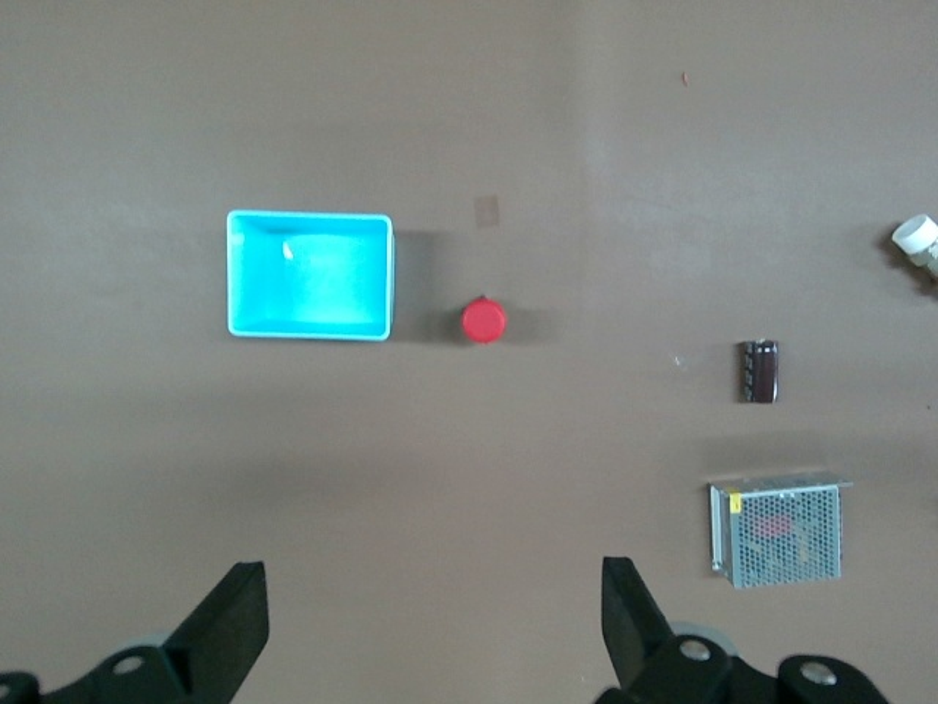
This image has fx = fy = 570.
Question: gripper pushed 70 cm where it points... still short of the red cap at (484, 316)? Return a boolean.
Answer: False

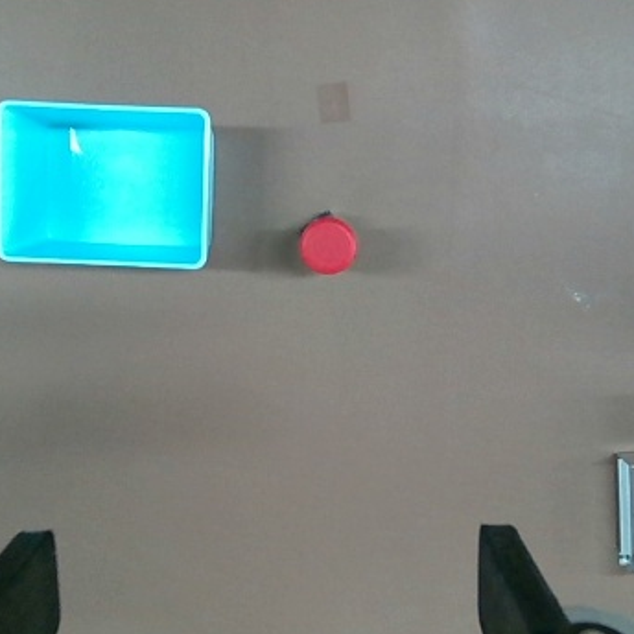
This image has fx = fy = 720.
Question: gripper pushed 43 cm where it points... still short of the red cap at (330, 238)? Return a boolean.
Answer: False

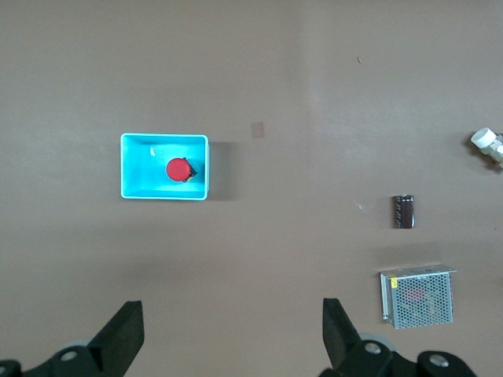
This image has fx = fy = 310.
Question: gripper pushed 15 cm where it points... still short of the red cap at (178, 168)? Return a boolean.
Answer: True

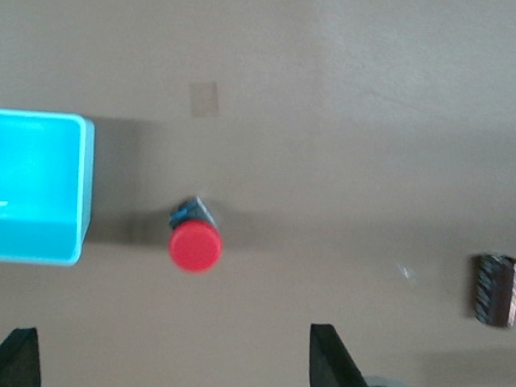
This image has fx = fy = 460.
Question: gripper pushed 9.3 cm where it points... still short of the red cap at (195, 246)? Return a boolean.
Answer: True

